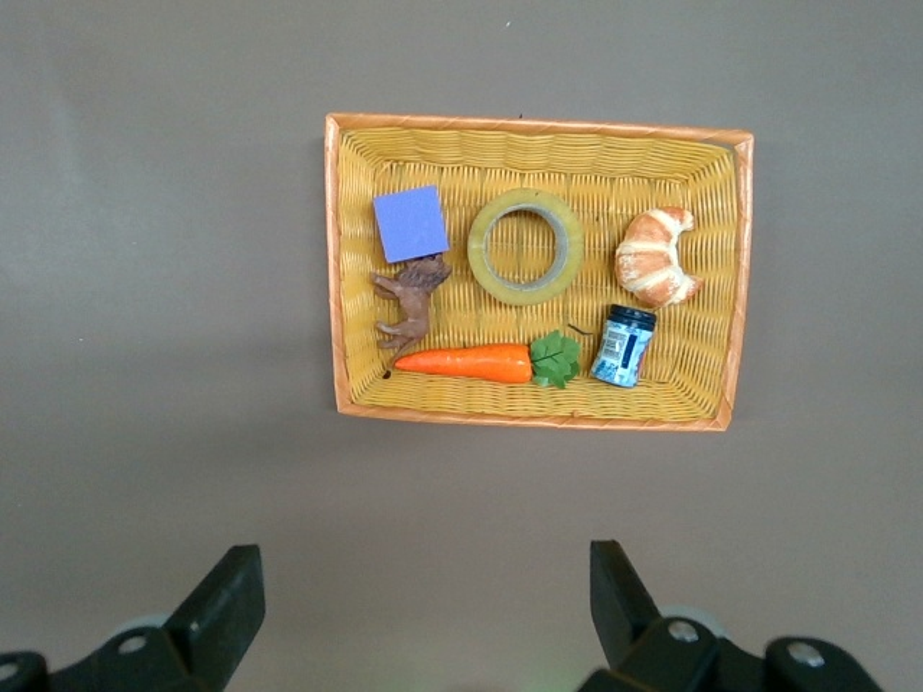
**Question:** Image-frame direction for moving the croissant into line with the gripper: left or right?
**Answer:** left

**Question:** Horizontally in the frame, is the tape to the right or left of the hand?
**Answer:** right

